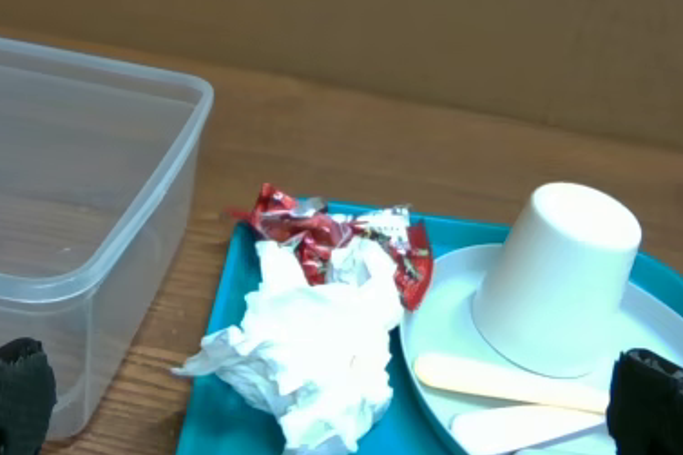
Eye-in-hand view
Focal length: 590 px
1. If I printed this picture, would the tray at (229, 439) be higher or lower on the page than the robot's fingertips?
Lower
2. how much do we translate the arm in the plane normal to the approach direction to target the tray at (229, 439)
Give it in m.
Left 0.045 m, down 0.149 m
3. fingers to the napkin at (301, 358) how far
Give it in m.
About 0.156 m
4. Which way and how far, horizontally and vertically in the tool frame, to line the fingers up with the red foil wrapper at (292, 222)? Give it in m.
Left 0.023 m, down 0.110 m
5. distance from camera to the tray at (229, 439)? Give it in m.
About 0.256 m
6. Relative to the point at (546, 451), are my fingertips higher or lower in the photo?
Higher
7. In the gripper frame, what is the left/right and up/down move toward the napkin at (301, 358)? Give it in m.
Left 0.012 m, down 0.107 m
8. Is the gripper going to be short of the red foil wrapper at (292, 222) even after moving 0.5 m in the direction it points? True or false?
False
